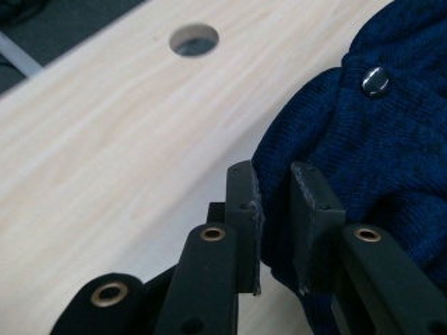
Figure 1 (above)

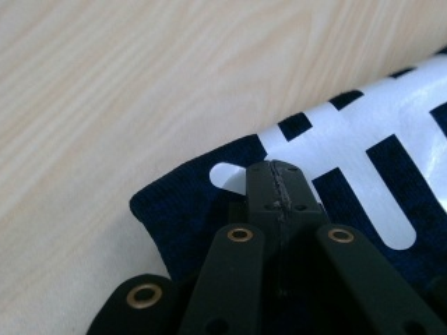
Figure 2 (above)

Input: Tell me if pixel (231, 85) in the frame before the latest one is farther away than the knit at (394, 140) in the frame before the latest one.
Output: yes
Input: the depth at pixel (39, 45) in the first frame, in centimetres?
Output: approx. 149.0 centimeters
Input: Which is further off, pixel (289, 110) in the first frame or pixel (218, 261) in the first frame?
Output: pixel (289, 110) in the first frame
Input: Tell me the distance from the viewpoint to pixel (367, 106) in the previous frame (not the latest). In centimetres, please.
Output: approx. 11.1 centimeters
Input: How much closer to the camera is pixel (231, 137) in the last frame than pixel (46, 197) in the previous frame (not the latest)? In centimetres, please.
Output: 9.8 centimeters
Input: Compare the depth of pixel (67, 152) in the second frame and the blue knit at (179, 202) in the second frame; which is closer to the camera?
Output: the blue knit at (179, 202) in the second frame
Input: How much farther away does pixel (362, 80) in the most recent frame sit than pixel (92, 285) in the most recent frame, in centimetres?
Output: approx. 3.9 centimeters
